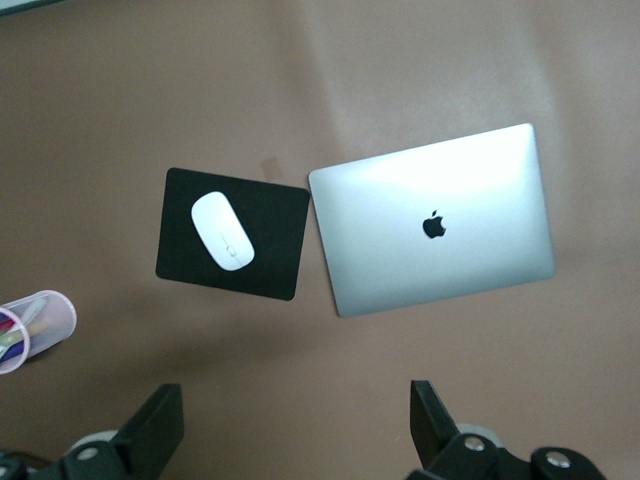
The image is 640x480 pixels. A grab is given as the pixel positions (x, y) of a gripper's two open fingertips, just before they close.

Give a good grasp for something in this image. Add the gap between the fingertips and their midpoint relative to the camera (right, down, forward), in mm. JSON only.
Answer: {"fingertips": [[210, 257], [238, 202]], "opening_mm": 89, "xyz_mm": [-139, -19, 546]}

